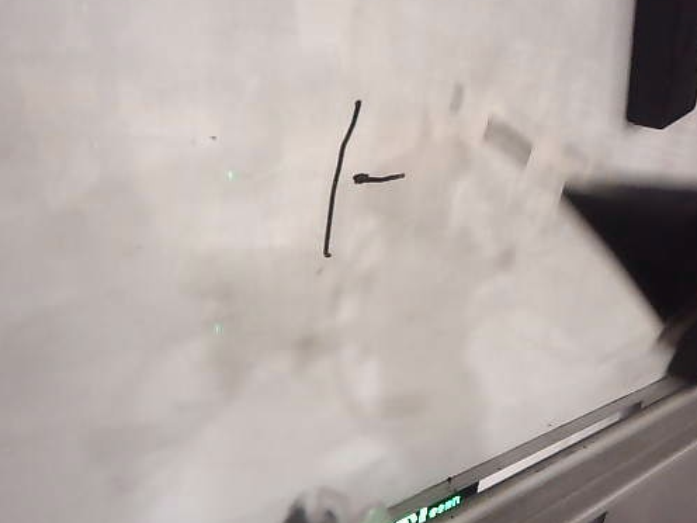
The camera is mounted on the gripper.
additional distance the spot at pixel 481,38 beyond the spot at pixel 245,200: 0.049 meters
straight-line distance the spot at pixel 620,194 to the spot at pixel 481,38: 0.138 meters
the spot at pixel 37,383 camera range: 0.284 meters
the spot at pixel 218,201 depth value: 0.299 meters
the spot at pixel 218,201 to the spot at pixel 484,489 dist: 0.392 meters
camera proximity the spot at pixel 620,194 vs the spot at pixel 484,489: the spot at pixel 620,194
